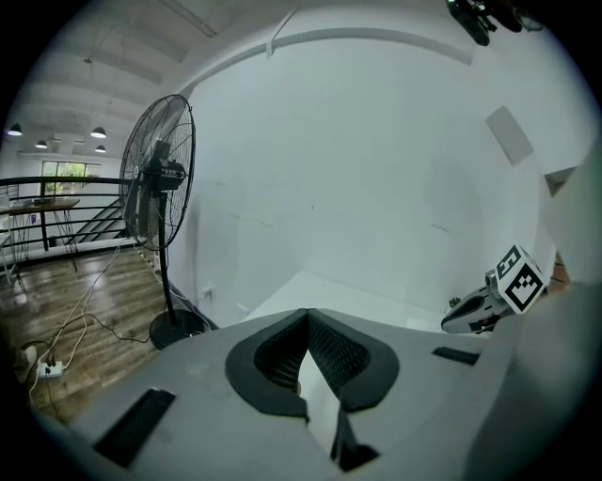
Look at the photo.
> The spot at pixel (408, 202) vs the spot at pixel (265, 309), which is nearer the lens? Answer in a sentence.
The spot at pixel (265, 309) is the nearer one.
> Which has more distance from the camera: the spot at pixel (354, 301) or the spot at pixel (329, 367)? Answer in a sentence.
The spot at pixel (354, 301) is further.
> What distance separates the spot at pixel (276, 250) from the camera? Tell me briefly.
60 cm or so.
> Give me the range from the camera to the spot at pixel (356, 130). Tell me briefly.
Looks like 44 cm.
